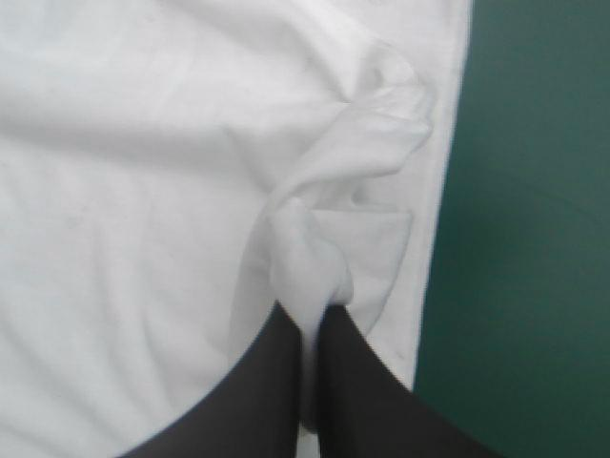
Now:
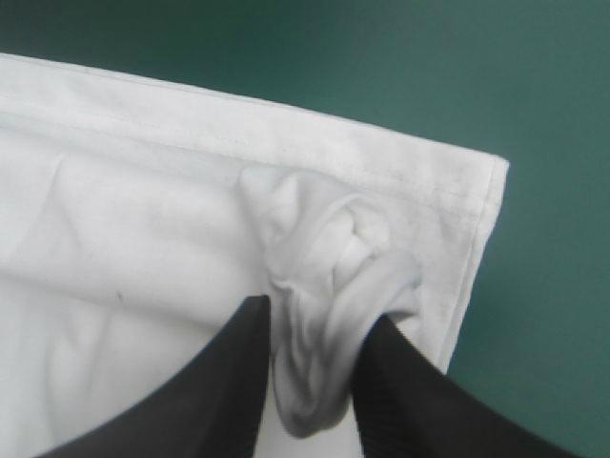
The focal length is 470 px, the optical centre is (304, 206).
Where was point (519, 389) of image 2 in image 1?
[470, 118]
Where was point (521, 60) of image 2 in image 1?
out of view
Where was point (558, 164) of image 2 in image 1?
out of view
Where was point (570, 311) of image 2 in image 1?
[508, 31]
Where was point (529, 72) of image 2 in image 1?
out of view
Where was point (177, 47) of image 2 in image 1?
out of view
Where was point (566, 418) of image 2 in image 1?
[517, 134]
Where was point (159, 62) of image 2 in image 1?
out of view
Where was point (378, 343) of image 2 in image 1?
on the gripper
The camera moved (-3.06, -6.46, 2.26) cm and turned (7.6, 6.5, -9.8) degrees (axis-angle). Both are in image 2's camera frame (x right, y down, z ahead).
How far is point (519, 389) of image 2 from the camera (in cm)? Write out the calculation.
In image 1: (470, 118)
Lens distortion: small
Without the rotation = (470, 118) rotated by (-7.6, -6.5, 9.8) degrees = (417, 207)
Parallax in y = 207 − 389 = -182 px
Pixels from centre = 207 − 206 = 1 px
Depth = (focal length × move down − pixels from centre × move ahead) ÷ parallax = (470 × (-6.46) − 1 × 2.26) ÷ (-182) = (-3036.2 − 2.26) ÷ (-182) = -3038.46 ÷ (-182) = 16.7 cm
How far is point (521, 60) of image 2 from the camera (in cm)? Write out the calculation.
In image 1: out of view, so can't triangulate
Estimated depth ≈ 16.7 cm
